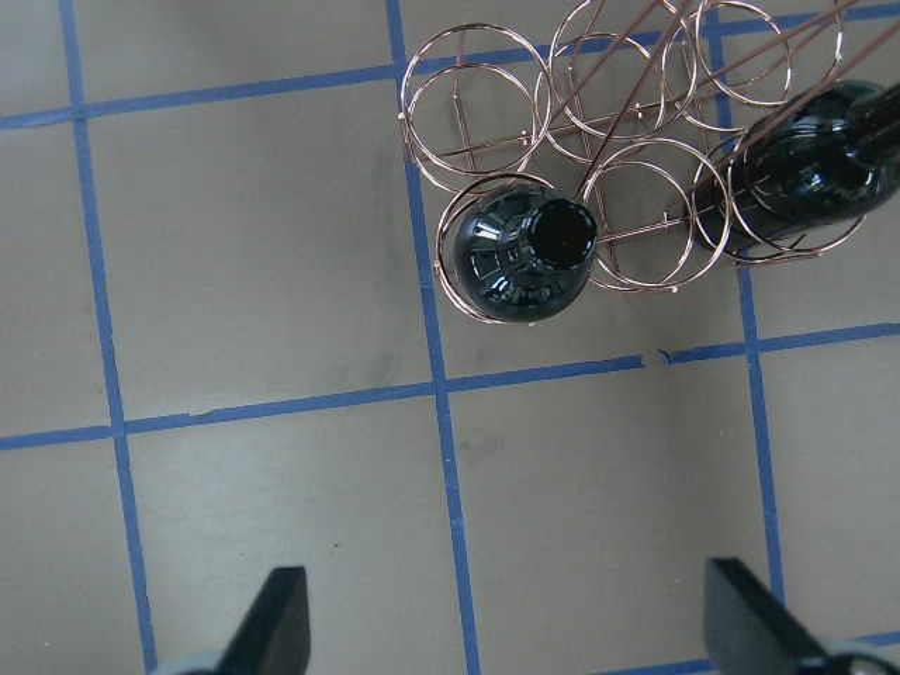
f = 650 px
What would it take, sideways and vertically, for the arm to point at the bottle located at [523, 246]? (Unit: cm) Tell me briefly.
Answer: About 1.4 cm right and 8.5 cm up.
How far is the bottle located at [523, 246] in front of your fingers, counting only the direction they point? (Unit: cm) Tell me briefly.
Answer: Approximately 9.2 cm.
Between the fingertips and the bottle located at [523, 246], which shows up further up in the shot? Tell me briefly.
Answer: The bottle located at [523, 246] is further up in the shot.
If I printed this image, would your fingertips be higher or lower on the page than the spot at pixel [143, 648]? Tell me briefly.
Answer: The fingertips are higher in the image.
